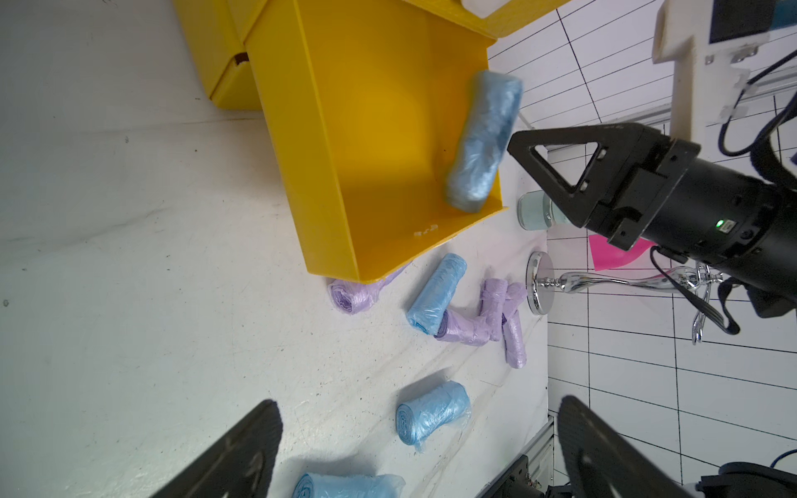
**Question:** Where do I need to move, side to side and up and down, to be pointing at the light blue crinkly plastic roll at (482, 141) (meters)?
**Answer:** right 0.061 m, up 0.057 m

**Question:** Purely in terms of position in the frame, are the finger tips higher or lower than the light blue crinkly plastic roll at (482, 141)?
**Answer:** lower

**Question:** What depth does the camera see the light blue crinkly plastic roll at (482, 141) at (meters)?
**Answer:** 0.239 m

